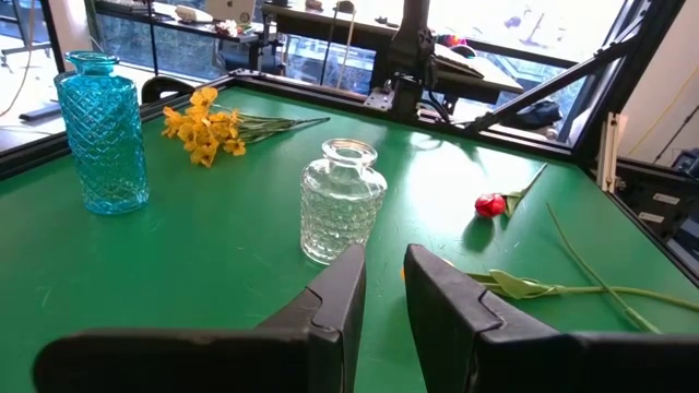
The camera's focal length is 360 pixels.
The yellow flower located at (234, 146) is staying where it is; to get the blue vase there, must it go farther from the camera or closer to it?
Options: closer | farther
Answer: farther
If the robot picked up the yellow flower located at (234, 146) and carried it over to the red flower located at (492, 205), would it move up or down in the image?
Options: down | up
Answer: down
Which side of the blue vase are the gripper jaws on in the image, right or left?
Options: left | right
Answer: right
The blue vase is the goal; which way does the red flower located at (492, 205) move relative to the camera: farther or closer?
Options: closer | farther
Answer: closer
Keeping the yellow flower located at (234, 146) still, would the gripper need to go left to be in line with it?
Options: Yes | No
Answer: Yes
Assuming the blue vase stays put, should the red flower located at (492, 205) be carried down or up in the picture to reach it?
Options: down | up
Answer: up
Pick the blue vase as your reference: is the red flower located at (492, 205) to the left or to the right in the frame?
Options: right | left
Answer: right
